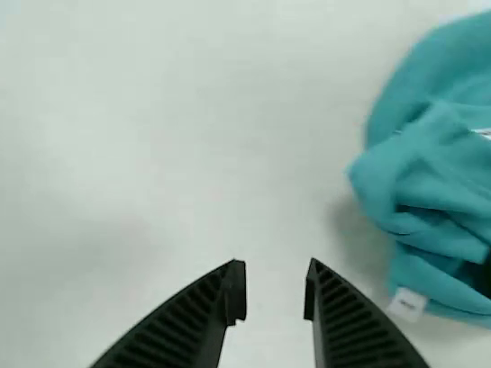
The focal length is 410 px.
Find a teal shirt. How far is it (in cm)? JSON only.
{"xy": [464, 207], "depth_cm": 21.7}
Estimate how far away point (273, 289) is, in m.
0.245
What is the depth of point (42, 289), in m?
0.258
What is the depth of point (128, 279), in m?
0.252
